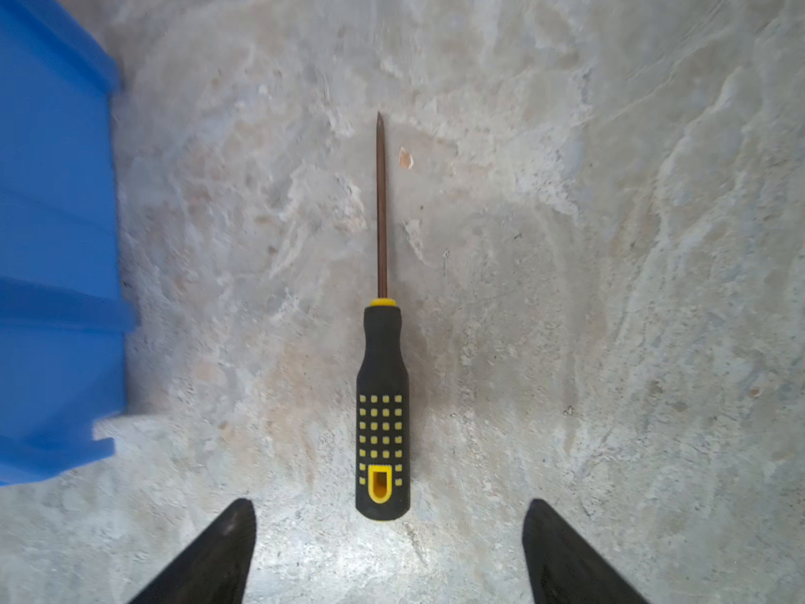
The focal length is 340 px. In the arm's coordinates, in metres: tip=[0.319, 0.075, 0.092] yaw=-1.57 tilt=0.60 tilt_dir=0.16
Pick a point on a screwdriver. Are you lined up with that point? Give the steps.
Screwdriver: at (383, 408)
Spot straight below the gripper: (404, 453)
Error right in the picture ≈ -0.010 m
Error up in the picture ≈ 0.017 m
Picture right, in the arm's axes = (cos(yaw), sin(yaw)) = (cos(-1.57), sin(-1.57)) = (0.001, -1.000)
Picture up, in the arm's axes = (-sin(yaw), cos(yaw)) = (1.000, 0.001)
Move = error right · picture right + error up · picture up = -0.010 · (0.001, -1.000) + 0.017 · (1.000, 0.001) = (0.017, 0.010) m
Goal = tip + move = (0.319, 0.075) + (0.017, 0.010) = (0.336, 0.085) m
Length of the move = √(0.017² + 0.010²) = 0.01972 m
Lined up (within 0.02 m)? 0.01972 < 0.02, so yes
